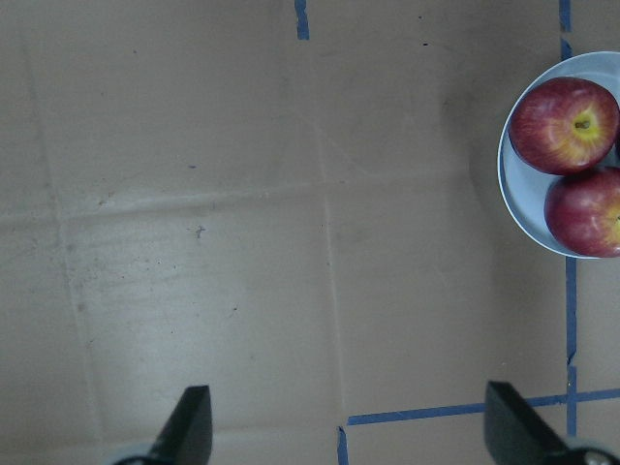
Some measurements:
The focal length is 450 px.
### Gripper needs to face the apple near (563,128). What's the shift across and up/down?
A) 18.1cm left and 12.0cm down
B) 18.1cm left and 12.0cm up
C) 18.1cm right and 12.0cm up
D) 18.1cm right and 12.0cm down
C

### Please tell me the depth of the apple near (563,128) as seen from the camera.
A) 17.7cm
B) 34.7cm
C) 24.8cm
B

